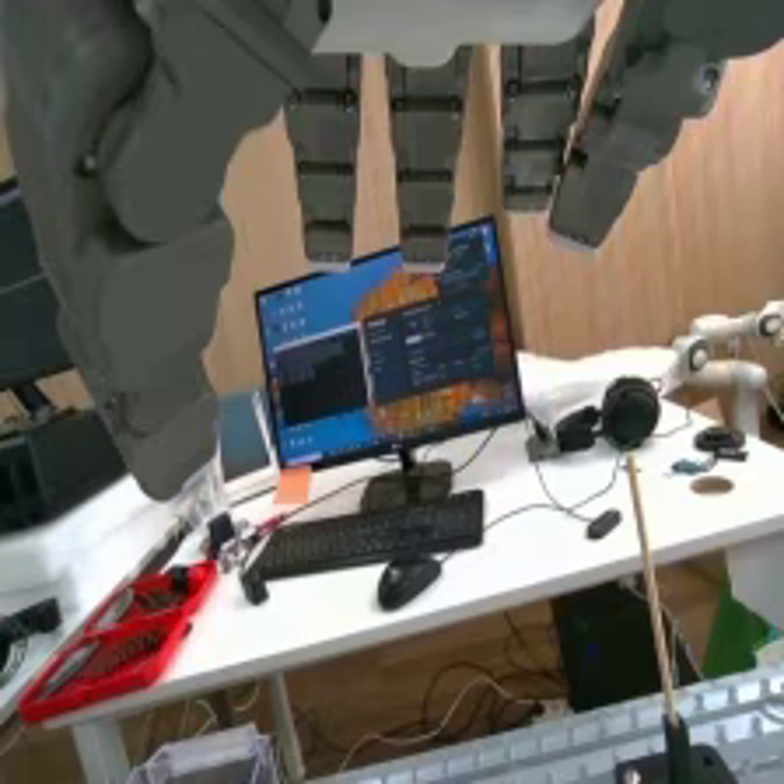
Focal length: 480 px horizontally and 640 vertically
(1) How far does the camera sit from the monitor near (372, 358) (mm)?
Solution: 1025 mm
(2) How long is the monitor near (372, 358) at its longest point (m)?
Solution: 0.532 m
